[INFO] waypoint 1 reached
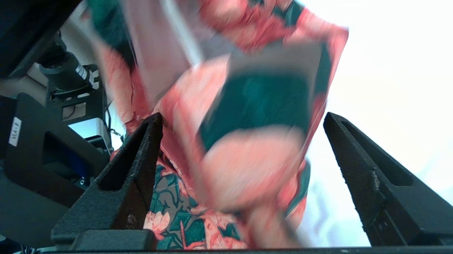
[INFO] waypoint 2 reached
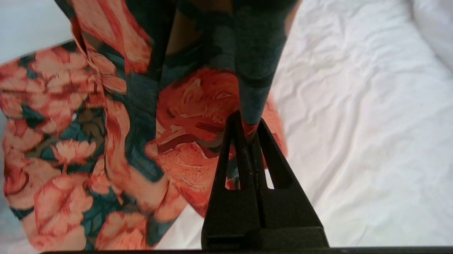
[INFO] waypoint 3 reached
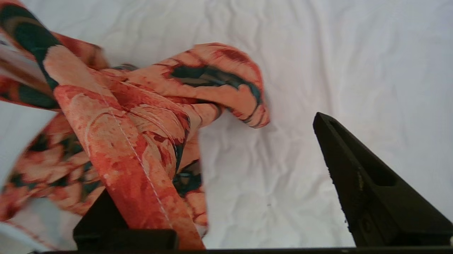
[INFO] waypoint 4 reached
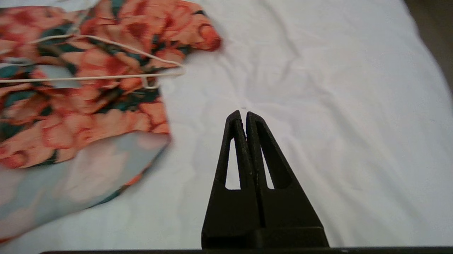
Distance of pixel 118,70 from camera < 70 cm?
yes
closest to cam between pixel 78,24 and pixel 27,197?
Going with pixel 27,197.
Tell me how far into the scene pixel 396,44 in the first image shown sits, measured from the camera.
I'd estimate 38.7 cm.
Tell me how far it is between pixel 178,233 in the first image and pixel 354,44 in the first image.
~45.4 cm
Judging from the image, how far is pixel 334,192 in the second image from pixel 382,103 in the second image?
Roughly 24.2 cm in a straight line.
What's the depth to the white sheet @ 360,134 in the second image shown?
That's 47.5 cm.
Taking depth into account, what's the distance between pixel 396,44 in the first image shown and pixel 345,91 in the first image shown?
I'd say 12.7 cm.
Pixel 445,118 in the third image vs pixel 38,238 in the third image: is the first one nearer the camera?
yes
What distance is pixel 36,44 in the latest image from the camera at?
About 39.9 cm from the camera.
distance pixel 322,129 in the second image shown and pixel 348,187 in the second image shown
About 12.4 cm apart.
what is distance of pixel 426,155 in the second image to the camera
It's about 47.5 cm away.
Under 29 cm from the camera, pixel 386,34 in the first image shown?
no
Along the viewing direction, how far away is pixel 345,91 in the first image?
Around 37.8 cm.
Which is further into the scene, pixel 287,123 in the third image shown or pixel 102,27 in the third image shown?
Pixel 102,27 in the third image shown is farther.
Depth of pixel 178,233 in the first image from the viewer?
It's roughly 35.3 cm from the lens.
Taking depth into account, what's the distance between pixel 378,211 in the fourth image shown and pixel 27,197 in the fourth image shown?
About 42.6 cm apart.
